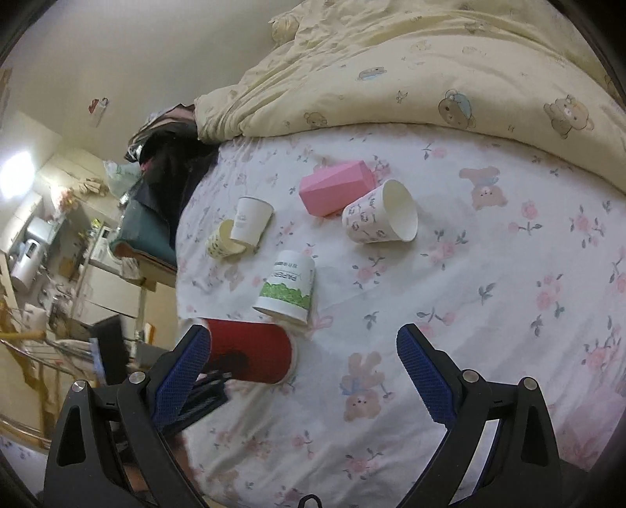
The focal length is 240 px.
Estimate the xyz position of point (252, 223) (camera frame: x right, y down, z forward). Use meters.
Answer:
(-0.088, -0.065, 0.416)

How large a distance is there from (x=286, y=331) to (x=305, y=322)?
0.030 meters

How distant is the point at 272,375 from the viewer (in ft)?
0.874

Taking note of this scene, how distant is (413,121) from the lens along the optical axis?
0.288m

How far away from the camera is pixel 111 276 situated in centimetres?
212.6

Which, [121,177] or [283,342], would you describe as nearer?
[283,342]

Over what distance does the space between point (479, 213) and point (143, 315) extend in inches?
112.46

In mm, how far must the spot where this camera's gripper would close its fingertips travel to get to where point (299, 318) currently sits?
154

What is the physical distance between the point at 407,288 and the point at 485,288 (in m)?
0.088

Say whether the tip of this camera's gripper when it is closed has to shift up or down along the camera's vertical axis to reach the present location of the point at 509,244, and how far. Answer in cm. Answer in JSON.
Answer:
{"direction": "up", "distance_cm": 5.2}

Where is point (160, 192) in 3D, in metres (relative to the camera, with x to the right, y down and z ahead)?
(-0.499, -0.236, 0.716)

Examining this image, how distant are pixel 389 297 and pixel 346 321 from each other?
0.059m

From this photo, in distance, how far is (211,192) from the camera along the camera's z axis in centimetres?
67.8

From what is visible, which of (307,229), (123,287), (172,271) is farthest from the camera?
(123,287)

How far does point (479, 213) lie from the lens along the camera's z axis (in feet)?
0.676

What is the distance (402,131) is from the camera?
1.024 ft

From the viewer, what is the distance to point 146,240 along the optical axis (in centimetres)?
59.6

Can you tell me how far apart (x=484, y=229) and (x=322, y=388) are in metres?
0.254

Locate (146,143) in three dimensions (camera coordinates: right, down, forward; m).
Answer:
(-0.804, -0.599, 0.940)

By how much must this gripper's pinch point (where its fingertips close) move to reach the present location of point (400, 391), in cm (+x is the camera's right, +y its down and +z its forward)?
(9.5, 9.4, 7.0)

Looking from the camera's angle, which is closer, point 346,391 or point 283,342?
point 346,391

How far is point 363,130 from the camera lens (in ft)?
1.214

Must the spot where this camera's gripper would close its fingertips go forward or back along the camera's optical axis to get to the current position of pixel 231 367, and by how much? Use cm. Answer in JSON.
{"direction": "forward", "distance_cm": 9.6}

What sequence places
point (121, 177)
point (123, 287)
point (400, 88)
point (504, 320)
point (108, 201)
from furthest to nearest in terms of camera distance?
point (108, 201), point (123, 287), point (121, 177), point (400, 88), point (504, 320)

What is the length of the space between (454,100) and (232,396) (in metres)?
0.524

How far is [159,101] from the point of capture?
1.113m

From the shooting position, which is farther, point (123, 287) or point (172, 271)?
point (123, 287)
